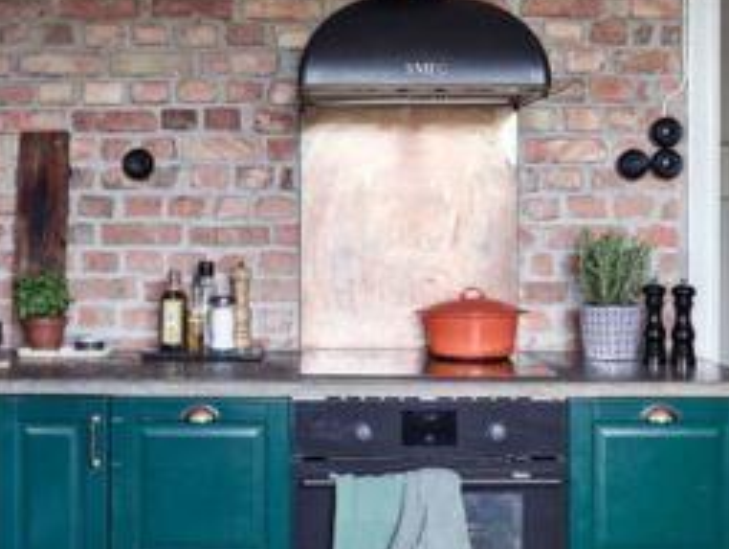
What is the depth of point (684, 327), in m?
3.150
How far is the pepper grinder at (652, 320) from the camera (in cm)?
317.0
